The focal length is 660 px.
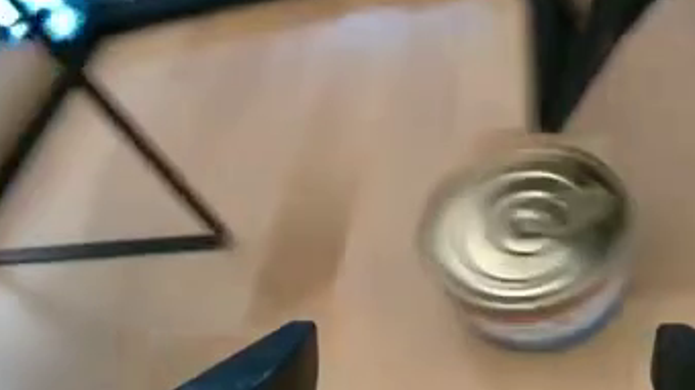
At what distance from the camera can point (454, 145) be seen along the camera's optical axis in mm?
377

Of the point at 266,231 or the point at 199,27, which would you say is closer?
the point at 266,231

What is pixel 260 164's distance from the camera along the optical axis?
432mm

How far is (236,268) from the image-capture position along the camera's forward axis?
1.236 feet

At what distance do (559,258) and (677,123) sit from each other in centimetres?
13.2

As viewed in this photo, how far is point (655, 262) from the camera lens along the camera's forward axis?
0.281m

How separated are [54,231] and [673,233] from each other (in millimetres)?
387

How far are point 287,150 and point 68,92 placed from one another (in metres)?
0.258

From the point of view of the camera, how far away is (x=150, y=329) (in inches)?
14.55

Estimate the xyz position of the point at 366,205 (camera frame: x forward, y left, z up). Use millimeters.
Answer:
(372, -12, -6)

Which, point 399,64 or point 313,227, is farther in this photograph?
point 399,64

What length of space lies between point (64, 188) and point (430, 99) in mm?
273

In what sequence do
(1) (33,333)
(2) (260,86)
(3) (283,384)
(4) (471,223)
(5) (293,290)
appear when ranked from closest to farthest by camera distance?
(3) (283,384) < (4) (471,223) < (5) (293,290) < (1) (33,333) < (2) (260,86)

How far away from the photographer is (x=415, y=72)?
43.6cm

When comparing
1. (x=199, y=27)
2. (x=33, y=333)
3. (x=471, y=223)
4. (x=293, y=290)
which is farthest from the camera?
(x=199, y=27)

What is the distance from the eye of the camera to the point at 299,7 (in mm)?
546

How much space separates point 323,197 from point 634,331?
0.192 meters

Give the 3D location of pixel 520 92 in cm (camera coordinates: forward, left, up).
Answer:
(38.7, -10.2, 6.0)

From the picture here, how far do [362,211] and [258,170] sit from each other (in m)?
0.090

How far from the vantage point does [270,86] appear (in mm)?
488

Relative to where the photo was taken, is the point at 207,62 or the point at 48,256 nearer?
the point at 48,256

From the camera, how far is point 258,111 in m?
0.472

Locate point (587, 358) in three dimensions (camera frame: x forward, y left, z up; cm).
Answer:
(26.3, -10.0, -6.8)
